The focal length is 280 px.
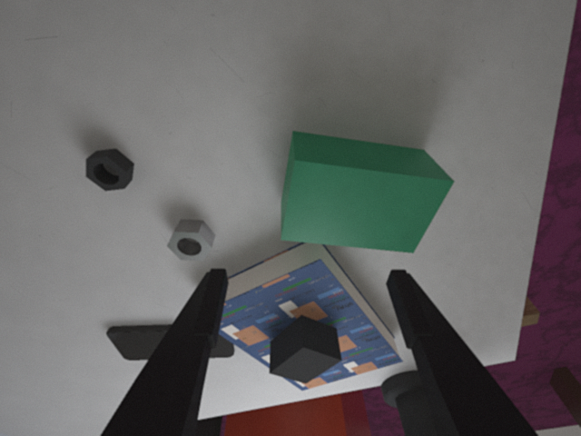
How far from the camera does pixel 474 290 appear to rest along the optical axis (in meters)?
0.31

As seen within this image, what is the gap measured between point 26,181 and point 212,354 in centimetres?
26.9

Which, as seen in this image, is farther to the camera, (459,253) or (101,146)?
(459,253)

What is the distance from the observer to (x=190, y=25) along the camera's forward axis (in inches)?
6.29

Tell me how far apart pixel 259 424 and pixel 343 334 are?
1062 millimetres

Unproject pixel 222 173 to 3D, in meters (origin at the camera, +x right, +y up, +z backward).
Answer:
(-0.051, 0.034, -0.216)

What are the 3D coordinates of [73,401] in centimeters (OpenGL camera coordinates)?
(-34.9, -29.5, -45.7)

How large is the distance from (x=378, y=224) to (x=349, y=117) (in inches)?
2.94

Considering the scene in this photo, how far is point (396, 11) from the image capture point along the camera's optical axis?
0.16m

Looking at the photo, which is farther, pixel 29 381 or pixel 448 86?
pixel 29 381

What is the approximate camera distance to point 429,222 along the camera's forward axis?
19.0cm

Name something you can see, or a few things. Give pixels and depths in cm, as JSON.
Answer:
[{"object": "nut", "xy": [188, 246], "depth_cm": 25.1}, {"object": "block", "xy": [359, 193], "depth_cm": 17.5}, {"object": "phone", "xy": [149, 338], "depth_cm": 33.6}, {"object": "book", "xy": [310, 295], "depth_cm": 25.9}]

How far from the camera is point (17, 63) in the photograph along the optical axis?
0.17 metres

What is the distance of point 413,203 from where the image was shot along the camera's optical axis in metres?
0.18

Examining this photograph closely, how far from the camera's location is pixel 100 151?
0.659 ft

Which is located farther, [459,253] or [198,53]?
[459,253]

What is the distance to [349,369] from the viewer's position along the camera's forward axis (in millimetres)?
346

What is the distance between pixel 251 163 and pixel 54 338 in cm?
34.5
